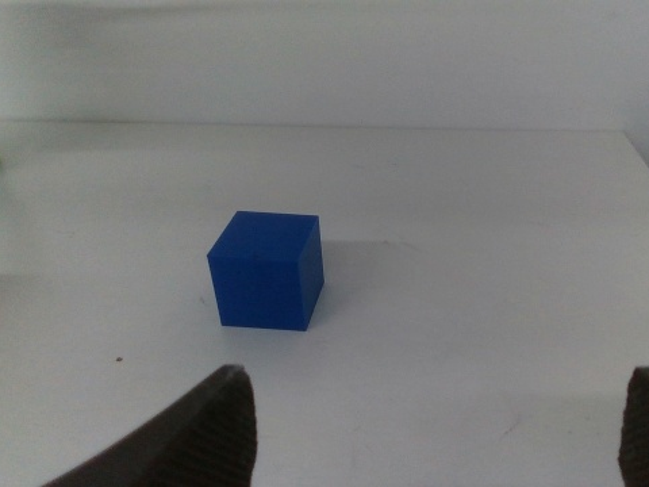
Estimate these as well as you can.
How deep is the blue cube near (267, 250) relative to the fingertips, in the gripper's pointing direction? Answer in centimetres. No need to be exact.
The blue cube near (267, 250) is 22 centimetres ahead.
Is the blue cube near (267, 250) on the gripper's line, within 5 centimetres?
no
